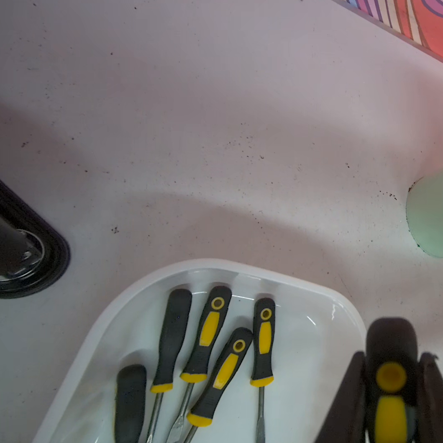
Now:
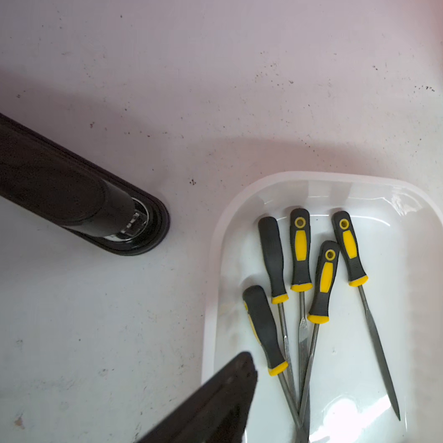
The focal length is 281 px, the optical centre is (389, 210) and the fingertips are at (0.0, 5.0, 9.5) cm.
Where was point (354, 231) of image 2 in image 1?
[274, 324]
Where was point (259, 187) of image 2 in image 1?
[179, 269]
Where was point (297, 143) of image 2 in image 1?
[247, 216]
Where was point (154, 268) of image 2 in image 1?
[20, 319]
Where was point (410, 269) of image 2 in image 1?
[323, 378]
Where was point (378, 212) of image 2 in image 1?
[307, 307]
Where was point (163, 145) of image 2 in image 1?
[98, 184]
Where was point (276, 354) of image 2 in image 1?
out of view
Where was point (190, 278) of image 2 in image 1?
[61, 339]
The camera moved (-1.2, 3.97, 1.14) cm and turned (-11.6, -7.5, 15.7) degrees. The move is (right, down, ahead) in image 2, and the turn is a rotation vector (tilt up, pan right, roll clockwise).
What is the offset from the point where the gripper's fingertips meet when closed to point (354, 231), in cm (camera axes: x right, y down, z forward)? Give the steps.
Match in image 1: (274, 324)
Lens distortion: small, but non-square pixels can throw off triangulation
Depth by eye ~ 24.7 cm
Right of the camera = (x - centre x) * depth / focal length = (354 - 389) * 24.7 / 281 = -3.1 cm
Down from the camera = (y - centre y) * depth / focal length = (231 - 210) * 24.7 / 281 = 1.8 cm
Offset = (right, down, depth) - fingertips = (-3.1, 1.8, 24.7) - (0.0, 5.0, 9.5) = (-3.1, -3.2, 15.2) cm
Between the fingers? no
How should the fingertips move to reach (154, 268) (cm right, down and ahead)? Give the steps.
Match in image 1: (20, 319)
Lens distortion: small
Corrected for the turn = (20, 319) rotated by (11.6, 7.5, -15.7) degrees = (153, 319)
Disparity in y = 319 - 268 = 51 px
Pixels from centre = 319 - 210 = 109 px
Depth = (focal length * move down - pixels from centre * move ahead) / disparity = (281 * 3.97 - 109 * 1.14) / 51 = (1115.57 - 124.26) / 51 = 991.31 / 51 = 19.4 cm
Right of the camera ~ -16.3 cm
Down from the camera ~ 3.8 cm
Offset = (right, down, depth) - fingertips = (-16.3, 3.8, 19.4) - (0.0, 5.0, 9.5) = (-16.3, -1.2, 9.9) cm
Between the fingers? no
